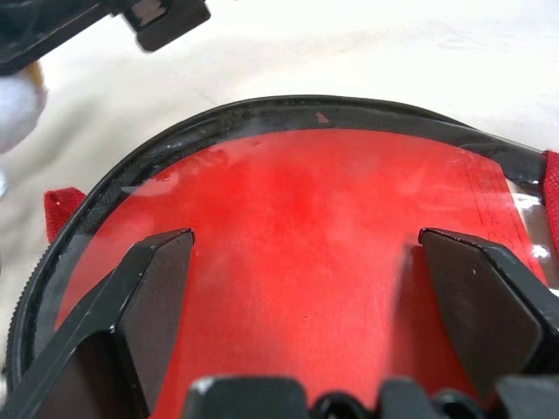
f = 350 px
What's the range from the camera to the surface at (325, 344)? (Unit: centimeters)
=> about 9.1cm
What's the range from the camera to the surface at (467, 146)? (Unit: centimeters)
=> about 12.6cm
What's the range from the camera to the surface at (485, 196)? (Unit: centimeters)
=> about 11.5cm
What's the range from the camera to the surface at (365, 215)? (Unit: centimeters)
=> about 11.3cm
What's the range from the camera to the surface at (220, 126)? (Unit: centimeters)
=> about 14.2cm
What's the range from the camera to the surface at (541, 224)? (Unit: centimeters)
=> about 11.0cm
